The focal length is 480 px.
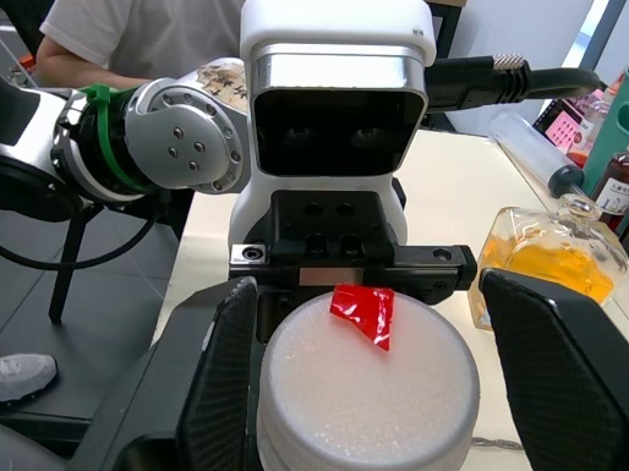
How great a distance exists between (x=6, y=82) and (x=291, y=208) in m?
0.23

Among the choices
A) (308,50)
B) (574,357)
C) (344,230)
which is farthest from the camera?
(344,230)

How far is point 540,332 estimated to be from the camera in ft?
0.26

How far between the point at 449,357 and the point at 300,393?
0.03 metres

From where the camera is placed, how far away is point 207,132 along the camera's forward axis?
24.0 centimetres

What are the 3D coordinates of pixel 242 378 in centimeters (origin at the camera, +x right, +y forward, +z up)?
(-1.4, 9.1, -2.7)

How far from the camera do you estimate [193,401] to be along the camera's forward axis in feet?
0.20

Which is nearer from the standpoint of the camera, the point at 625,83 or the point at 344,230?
the point at 344,230

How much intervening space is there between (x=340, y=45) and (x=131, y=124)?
0.17 metres

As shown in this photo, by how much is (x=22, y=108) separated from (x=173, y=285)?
0.495 feet

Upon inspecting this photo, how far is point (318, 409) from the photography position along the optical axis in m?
0.08

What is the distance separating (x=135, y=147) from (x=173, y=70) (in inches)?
29.03

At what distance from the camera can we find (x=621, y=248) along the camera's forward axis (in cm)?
34.8

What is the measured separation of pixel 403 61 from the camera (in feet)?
0.35

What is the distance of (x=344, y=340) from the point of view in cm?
8.8

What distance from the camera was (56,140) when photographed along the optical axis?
27.1 cm

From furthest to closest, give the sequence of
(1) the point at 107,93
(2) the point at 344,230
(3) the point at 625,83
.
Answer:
(3) the point at 625,83 > (1) the point at 107,93 > (2) the point at 344,230

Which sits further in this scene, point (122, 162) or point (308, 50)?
point (122, 162)

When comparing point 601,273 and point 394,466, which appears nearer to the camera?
point 394,466

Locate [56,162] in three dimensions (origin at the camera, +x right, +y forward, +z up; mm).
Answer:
(-144, 271, 41)

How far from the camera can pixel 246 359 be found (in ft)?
0.31

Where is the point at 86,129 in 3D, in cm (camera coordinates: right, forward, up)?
(-12.5, 26.6, 5.8)

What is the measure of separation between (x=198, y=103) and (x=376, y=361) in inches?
7.65
